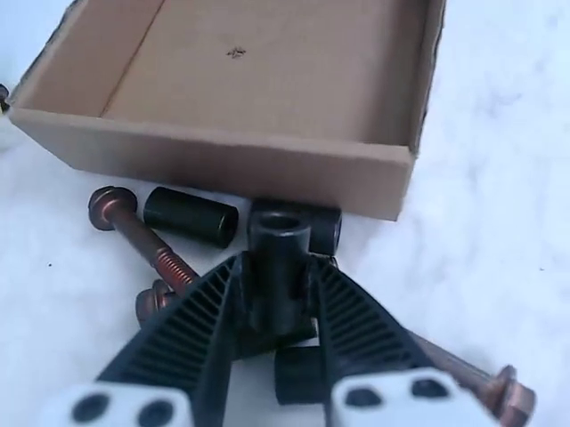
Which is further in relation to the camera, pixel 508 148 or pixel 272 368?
pixel 508 148

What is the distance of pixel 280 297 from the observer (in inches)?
4.77

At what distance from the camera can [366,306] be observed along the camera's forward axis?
104 millimetres

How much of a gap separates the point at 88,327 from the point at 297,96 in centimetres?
13.1

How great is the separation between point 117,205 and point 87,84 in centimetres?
6.3

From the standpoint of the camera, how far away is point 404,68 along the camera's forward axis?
0.624 feet

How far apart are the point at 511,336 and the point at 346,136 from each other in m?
0.10

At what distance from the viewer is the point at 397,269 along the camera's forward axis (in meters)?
0.15

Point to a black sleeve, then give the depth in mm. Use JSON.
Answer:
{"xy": [279, 238], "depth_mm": 114}

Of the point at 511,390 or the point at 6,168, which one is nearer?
the point at 511,390

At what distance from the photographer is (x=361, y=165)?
128 millimetres

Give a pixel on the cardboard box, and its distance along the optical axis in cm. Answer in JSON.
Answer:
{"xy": [223, 165], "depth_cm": 14.8}

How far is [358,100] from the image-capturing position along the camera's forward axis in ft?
0.61

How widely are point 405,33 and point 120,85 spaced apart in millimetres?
144

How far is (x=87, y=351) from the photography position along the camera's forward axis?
0.15 meters

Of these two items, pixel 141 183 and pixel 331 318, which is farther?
pixel 141 183

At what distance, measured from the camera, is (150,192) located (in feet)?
0.57

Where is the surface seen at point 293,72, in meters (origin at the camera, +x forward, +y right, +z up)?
(0.195, -0.001, 0.069)

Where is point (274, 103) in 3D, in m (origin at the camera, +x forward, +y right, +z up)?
(0.188, -0.009, 0.052)
